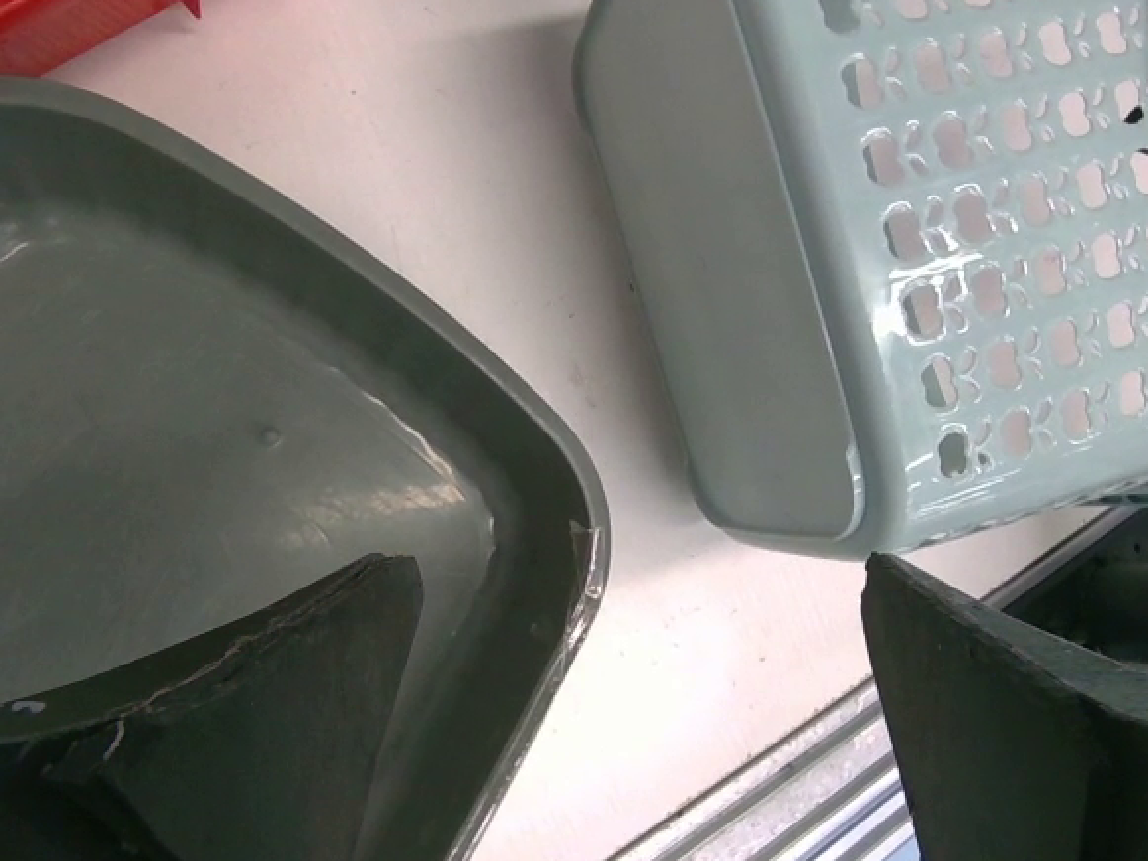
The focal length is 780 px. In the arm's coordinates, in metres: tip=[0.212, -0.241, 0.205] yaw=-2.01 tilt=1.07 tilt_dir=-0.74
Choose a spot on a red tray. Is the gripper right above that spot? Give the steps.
Red tray: pixel (46, 28)
Where the gripper would land: (428, 565)
Error right in the image ~ -0.129 m
Error up in the image ~ 0.162 m
Image right, in the arm's axes = (cos(yaw), sin(yaw)) = (cos(-2.01), sin(-2.01)) = (-0.425, -0.905)
Image up, in the arm's axes = (-sin(yaw), cos(yaw)) = (0.905, -0.425)
Move = error right * image right + error up * image up = -0.129 * (-0.425, -0.905) + 0.162 * (0.905, -0.425) = (0.201, 0.048) m
New position = tip + move = (0.212, -0.241) + (0.201, 0.048) = (0.413, -0.193) m
Length of the move = sqrt(0.201**2 + 0.048**2) = 0.207 m
Lined up (within 0.02 m)? 0.207 >= 0.02, so no
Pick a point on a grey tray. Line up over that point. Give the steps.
Grey tray: pixel (240, 413)
Where the gripper would land: (428, 565)
Error right in the image ~ -0.070 m
Error up in the image ~ 0.054 m
Image right, in the arm's axes = (cos(yaw), sin(yaw)) = (cos(-2.01), sin(-2.01)) = (-0.425, -0.905)
Image up, in the arm's axes = (-sin(yaw), cos(yaw)) = (0.905, -0.425)
Move = error right * image right + error up * image up = -0.070 * (-0.425, -0.905) + 0.054 * (0.905, -0.425) = (0.079, 0.040) m
New position = tip + move = (0.212, -0.241) + (0.079, 0.040) = (0.291, -0.201) m
Length of the move = sqrt(0.079**2 + 0.040**2) = 0.089 m
Lined up already (within 0.02 m)? 0.089 >= 0.02, so no
